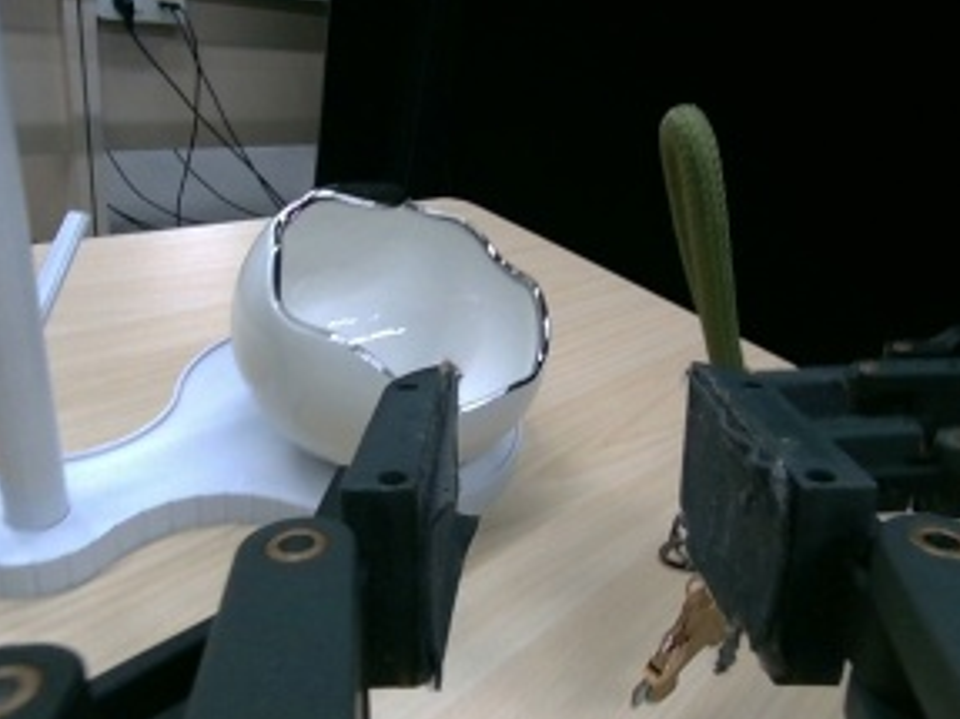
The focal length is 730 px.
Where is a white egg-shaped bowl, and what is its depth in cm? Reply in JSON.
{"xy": [379, 292], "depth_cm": 36.3}
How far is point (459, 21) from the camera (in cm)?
132.6
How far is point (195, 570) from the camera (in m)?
0.270
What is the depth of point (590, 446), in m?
0.396
